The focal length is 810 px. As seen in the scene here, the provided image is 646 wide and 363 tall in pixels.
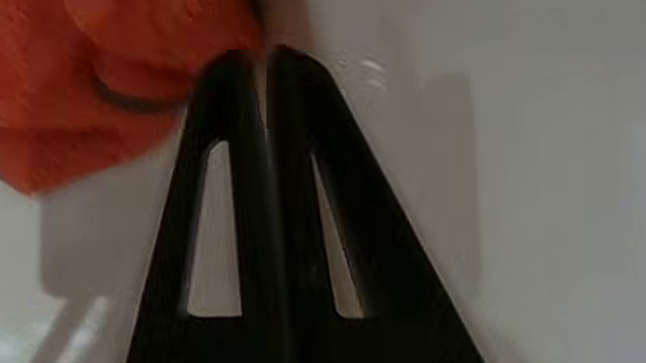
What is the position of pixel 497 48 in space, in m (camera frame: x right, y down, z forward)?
(0.061, -0.048, 0.298)

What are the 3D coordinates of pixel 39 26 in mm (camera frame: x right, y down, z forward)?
(-72, -39, 194)

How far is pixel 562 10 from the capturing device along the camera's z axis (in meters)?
0.313

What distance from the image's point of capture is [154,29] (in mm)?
186

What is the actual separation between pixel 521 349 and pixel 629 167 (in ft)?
0.265

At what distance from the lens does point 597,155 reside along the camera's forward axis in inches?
12.25

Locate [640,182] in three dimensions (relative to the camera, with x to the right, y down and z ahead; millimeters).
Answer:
(113, -1, 316)

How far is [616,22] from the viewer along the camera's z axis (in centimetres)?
32.0

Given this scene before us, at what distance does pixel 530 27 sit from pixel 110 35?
0.173m

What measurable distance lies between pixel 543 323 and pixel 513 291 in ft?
0.050

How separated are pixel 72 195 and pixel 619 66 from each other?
20.9 cm

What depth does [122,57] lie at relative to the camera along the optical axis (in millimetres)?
193

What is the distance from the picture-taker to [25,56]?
198 millimetres

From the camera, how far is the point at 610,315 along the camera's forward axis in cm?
30.4

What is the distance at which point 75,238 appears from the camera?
22.4 cm

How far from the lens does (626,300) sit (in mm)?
307

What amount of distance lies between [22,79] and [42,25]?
1.6 centimetres
